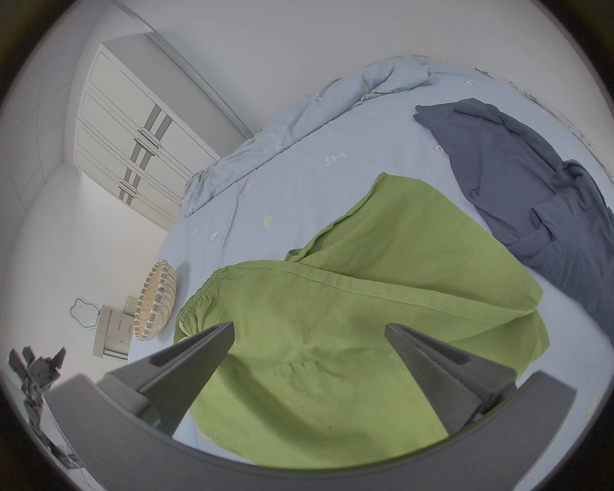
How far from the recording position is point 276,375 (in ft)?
0.54

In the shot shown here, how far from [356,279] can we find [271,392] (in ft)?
0.55

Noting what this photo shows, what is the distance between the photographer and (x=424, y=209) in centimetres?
16.7

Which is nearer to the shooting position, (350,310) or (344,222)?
(350,310)

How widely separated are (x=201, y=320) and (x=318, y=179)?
34.6 cm

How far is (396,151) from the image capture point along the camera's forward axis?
0.832ft

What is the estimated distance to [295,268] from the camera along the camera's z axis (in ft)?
0.65

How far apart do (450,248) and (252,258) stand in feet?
1.00

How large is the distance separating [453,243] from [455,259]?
0.02 metres

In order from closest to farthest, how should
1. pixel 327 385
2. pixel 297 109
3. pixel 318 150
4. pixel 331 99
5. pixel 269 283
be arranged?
pixel 327 385 → pixel 269 283 → pixel 318 150 → pixel 331 99 → pixel 297 109

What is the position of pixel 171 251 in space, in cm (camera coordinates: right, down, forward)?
(-69.4, 2.9, 70.6)

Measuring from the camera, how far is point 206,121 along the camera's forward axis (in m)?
0.98

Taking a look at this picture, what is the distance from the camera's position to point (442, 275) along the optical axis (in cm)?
13.4

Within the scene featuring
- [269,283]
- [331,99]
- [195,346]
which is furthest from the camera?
[331,99]

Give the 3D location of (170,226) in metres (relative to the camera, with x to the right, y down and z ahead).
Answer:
(-1.793, -0.250, 1.798)

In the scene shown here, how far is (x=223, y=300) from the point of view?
9.95 inches

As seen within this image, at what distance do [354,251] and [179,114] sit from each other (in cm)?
141.2

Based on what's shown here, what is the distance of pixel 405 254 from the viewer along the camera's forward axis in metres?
0.17

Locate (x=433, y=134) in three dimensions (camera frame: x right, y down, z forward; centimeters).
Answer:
(23.1, -20.1, 21.9)

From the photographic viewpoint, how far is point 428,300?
0.11 metres

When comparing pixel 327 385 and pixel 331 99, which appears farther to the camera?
pixel 331 99

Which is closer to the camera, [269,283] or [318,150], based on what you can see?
[269,283]

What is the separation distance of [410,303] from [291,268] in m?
0.13
